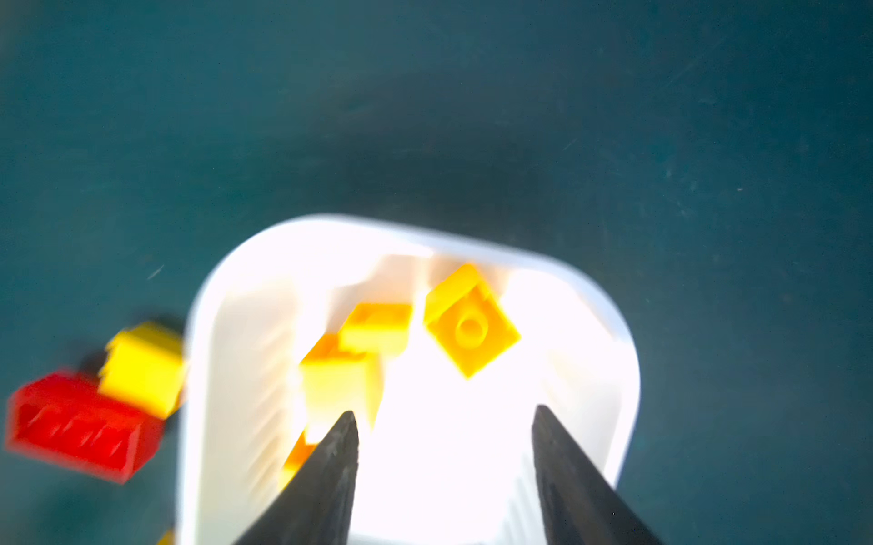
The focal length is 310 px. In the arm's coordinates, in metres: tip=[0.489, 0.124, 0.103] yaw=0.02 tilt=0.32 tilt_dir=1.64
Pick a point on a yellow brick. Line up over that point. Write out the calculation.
Yellow brick: at (469, 323)
Going straight down, the gripper lands at: (438, 322)
Offset right in the image ≈ 0.014 m
Offset up in the image ≈ 0.016 m
Image right, in the arm's axes = (cos(yaw), sin(yaw)) = (cos(0.02), sin(0.02)) = (1.000, 0.020)
Image up, in the arm's axes = (-sin(yaw), cos(yaw)) = (-0.020, 1.000)
Move = offset right · image right + offset up · image up = 0.014 · (1.000, 0.020) + 0.016 · (-0.020, 1.000) = (0.014, 0.016) m
Target = tip + move = (0.489, 0.124) + (0.014, 0.016) = (0.503, 0.140) m
Length of the move = √(0.014² + 0.016²) = 0.021 m
Already lined up (within 0.02 m)? 0.021 ≥ 0.02, so no
